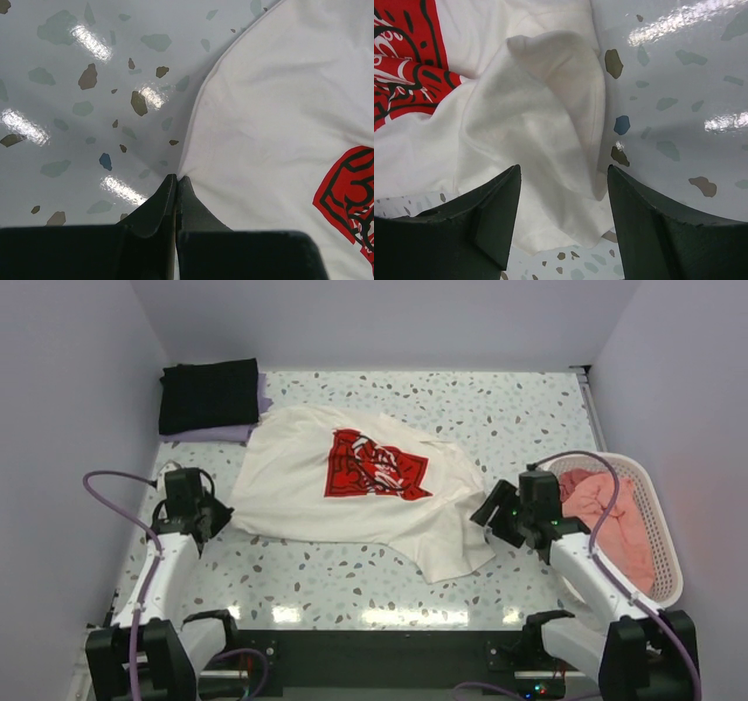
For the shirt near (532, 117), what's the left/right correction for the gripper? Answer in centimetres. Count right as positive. -2.3
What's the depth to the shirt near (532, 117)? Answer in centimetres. 16.9
